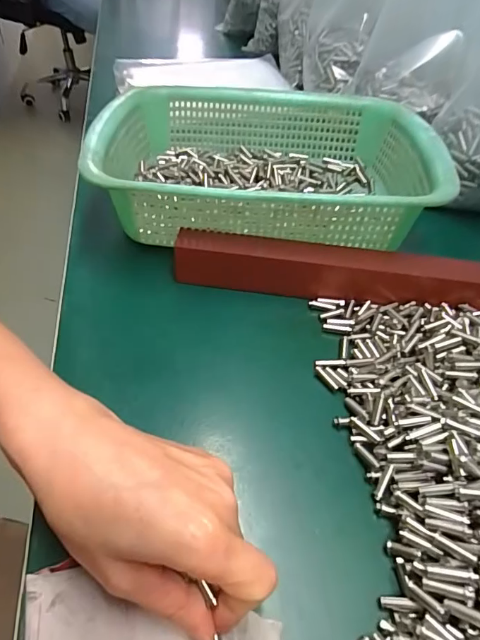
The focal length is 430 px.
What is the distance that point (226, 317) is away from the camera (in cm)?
34.0

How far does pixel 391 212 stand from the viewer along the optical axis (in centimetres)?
32.8

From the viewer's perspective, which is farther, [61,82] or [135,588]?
[61,82]

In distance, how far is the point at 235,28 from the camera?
2.771 ft

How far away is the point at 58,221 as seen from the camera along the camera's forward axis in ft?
6.253

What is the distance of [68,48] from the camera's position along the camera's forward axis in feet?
7.346

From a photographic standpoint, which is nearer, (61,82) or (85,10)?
(85,10)

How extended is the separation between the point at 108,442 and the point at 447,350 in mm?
226

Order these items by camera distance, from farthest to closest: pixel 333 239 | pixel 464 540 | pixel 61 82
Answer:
pixel 61 82
pixel 333 239
pixel 464 540

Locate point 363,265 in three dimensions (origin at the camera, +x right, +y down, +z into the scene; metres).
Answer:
(0.094, -0.041, 0.326)

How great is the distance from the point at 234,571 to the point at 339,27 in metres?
0.641

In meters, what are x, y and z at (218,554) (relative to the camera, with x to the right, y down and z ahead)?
(-0.008, 0.089, 0.162)

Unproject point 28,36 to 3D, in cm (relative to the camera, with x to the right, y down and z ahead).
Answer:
(-105.2, -141.0, 212.0)

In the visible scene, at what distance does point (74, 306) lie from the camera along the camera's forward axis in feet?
1.093

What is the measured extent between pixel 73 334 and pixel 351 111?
0.368 metres

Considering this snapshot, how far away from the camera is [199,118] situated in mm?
475

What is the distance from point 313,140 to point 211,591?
44.7 cm

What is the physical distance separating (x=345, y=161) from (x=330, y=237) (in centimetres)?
19.0

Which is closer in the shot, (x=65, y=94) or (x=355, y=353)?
(x=355, y=353)

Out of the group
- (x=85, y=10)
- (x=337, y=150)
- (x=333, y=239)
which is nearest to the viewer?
(x=333, y=239)

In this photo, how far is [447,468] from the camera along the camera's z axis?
0.231m

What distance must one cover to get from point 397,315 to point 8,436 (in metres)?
0.262

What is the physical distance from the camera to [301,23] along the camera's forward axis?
2.124ft
